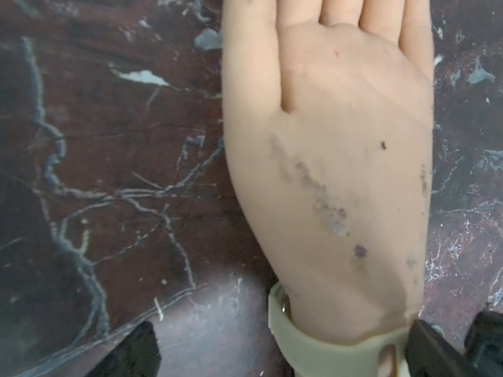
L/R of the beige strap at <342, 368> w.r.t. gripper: Right.
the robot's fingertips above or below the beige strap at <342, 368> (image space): Above.
